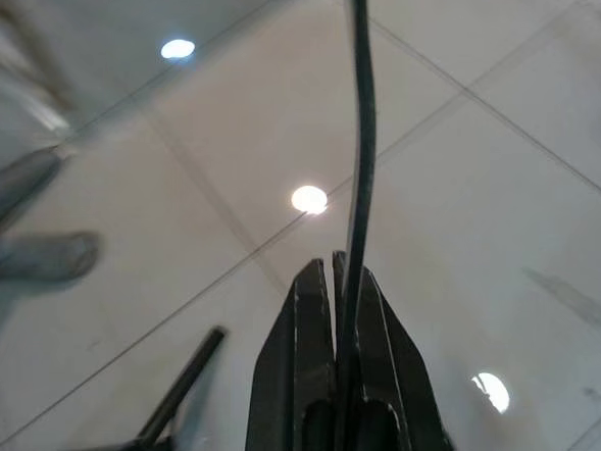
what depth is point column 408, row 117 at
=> 88.0 cm
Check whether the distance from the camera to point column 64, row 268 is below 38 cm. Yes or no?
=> No
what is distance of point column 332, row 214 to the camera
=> 82.6 cm
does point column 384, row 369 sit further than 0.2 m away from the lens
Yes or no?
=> No
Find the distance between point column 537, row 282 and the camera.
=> 71.2 cm
